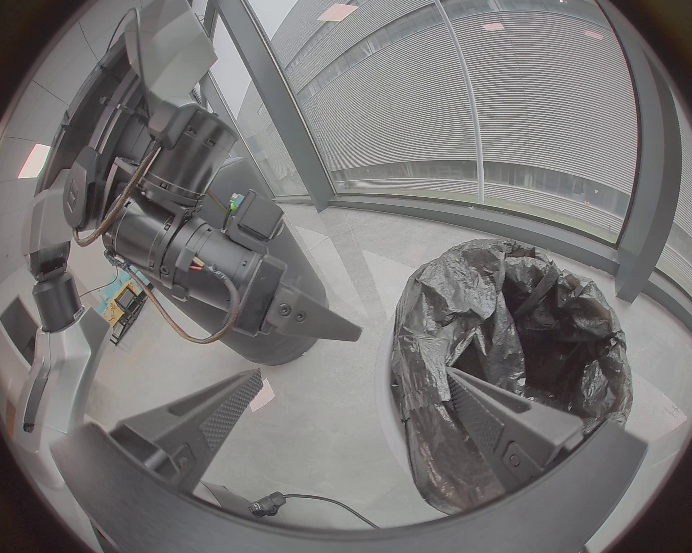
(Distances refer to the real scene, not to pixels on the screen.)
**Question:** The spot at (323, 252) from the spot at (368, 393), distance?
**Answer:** The distance is about 0.610 metres.

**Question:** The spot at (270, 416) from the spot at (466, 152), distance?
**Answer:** The distance is about 0.948 metres.

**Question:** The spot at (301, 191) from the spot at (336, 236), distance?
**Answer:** The distance is about 1.082 metres.

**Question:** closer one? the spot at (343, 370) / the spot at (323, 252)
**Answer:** The closer one is the spot at (343, 370).

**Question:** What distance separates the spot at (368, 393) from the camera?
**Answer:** I'd estimate 0.333 metres.

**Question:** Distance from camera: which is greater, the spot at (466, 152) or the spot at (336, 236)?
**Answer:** Farther: the spot at (336, 236)

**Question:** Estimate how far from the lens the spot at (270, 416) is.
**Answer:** Its depth is about 0.348 metres.

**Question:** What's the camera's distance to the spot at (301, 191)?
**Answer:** Estimated at 1.680 metres.

